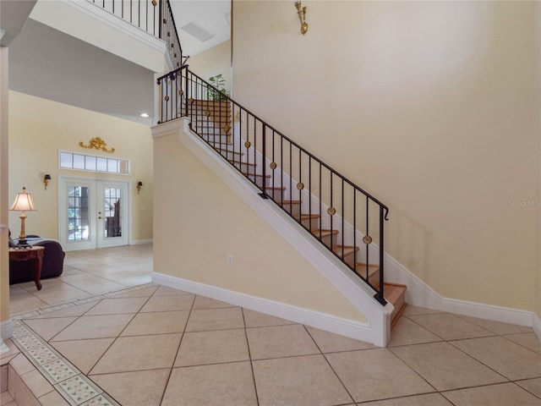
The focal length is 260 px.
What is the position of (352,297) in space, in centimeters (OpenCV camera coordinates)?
(68, 78, 216)

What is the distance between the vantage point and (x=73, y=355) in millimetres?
1885

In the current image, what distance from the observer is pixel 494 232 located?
251 centimetres

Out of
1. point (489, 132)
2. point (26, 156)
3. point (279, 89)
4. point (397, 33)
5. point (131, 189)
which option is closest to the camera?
point (489, 132)

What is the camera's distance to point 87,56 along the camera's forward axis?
3527 millimetres

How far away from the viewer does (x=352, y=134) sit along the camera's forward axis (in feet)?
10.7

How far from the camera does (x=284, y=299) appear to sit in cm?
252

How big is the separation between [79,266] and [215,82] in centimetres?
509

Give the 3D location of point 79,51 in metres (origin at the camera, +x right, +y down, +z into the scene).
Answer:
(-2.48, -1.97, 3.41)

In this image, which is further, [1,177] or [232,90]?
[232,90]

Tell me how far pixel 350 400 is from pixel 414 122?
8.83ft

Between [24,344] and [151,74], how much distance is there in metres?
3.69

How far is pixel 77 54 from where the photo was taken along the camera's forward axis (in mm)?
3484

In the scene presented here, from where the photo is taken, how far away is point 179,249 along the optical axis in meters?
3.39

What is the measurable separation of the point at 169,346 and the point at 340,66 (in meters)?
3.56

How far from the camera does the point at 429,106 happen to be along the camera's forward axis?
111 inches

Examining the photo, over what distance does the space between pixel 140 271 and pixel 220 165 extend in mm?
2785

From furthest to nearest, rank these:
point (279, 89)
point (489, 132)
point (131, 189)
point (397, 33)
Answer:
point (131, 189) → point (279, 89) → point (397, 33) → point (489, 132)

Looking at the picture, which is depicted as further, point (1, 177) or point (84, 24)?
point (84, 24)

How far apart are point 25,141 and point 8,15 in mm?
5226

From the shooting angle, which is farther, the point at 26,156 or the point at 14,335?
the point at 26,156

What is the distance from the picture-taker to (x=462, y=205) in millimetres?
2639

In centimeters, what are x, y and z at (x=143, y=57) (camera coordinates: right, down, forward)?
(-186, -213, 384)
